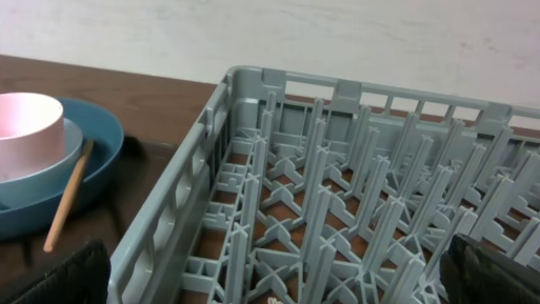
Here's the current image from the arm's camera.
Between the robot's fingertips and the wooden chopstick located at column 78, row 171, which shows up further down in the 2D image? The robot's fingertips.
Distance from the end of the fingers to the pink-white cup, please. 31.2 centimeters.
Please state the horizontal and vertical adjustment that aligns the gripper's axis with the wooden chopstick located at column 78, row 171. Left by 16.3 centimeters, then down by 7.2 centimeters.
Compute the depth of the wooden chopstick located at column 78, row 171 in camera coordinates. 28.7 centimeters.
